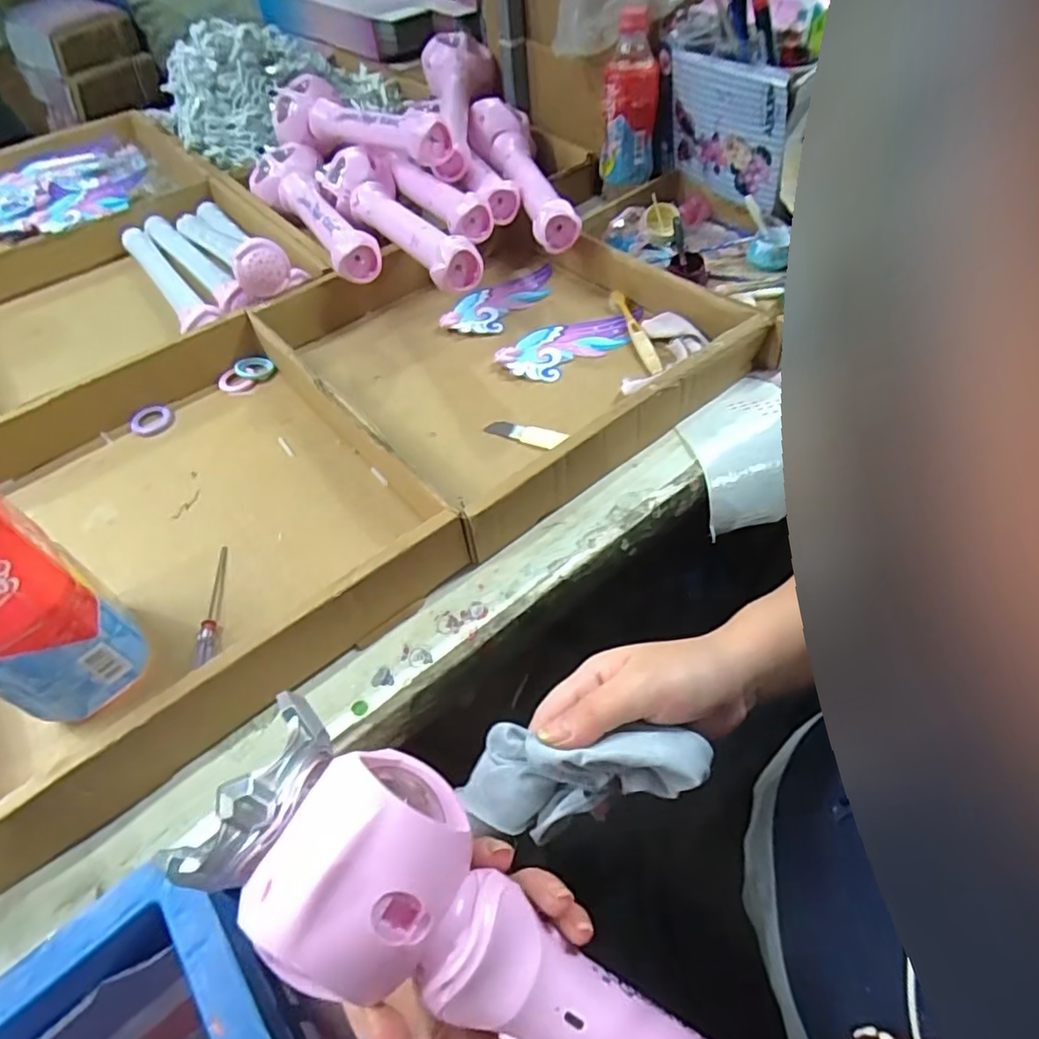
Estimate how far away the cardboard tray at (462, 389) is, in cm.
59.6
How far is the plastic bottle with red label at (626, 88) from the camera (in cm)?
71.6
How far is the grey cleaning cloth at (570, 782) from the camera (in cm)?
30.1
